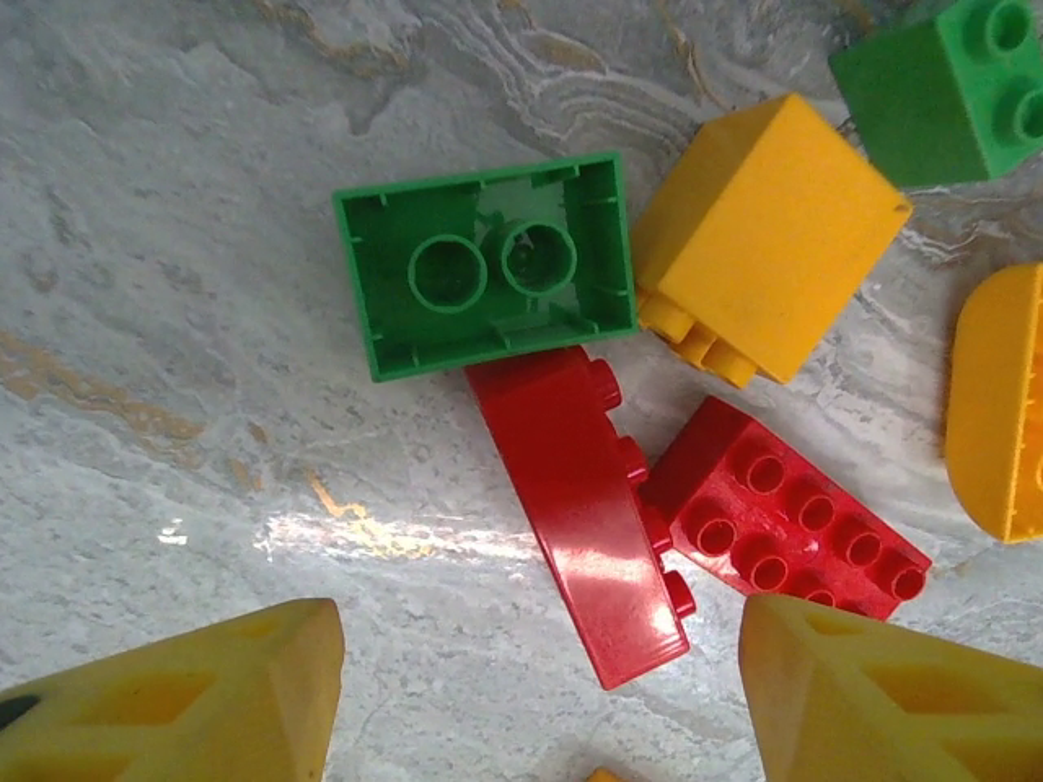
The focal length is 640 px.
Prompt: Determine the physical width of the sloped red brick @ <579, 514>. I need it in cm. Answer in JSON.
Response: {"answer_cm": 2.1}

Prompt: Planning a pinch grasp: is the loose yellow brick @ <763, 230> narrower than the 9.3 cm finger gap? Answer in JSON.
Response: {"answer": true}

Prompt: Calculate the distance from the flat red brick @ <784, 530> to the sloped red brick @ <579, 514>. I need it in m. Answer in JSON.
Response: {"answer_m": 0.053}

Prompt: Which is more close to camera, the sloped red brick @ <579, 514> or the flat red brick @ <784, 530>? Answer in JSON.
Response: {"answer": "sloped red brick"}

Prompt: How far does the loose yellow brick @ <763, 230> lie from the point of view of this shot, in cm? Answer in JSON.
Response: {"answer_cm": 10.6}

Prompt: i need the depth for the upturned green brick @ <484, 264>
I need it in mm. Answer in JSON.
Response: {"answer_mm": 109}

